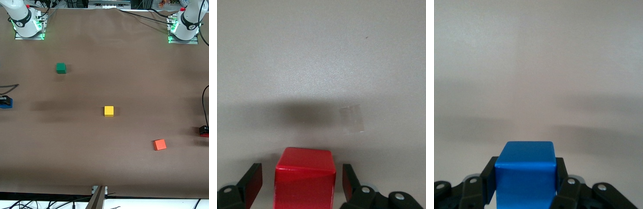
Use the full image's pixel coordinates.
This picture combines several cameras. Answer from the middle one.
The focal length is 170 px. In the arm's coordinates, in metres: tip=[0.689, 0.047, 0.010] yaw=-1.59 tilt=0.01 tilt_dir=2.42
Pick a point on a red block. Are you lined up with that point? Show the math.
Red block: pixel (305, 177)
Spot straight below the gripper: (302, 170)
Gap right in the picture ≈ 0.005 m
Gap up in the picture ≈ 0.008 m (measured parallel to the ground, though from here the point appears below the landing spot)
Picture right, in the arm's axes = (cos(yaw), sin(yaw)) = (cos(-1.59), sin(-1.59)) = (-0.019, -1.000)
Picture up, in the arm's axes = (-sin(yaw), cos(yaw)) = (1.000, -0.019)
Move = gap right × picture right + gap up × picture up = 0.005 × (-0.019, -1.000) + 0.008 × (1.000, -0.019) = (0.008, -0.005) m
Goal = tip + move = (0.689, 0.047) + (0.008, -0.005) = (0.697, 0.042) m
Distance to move = √(0.008² + (-0.005)²) = 0.009 m
Lined up (within 0.02 m)? 0.009 < 0.02, so yes
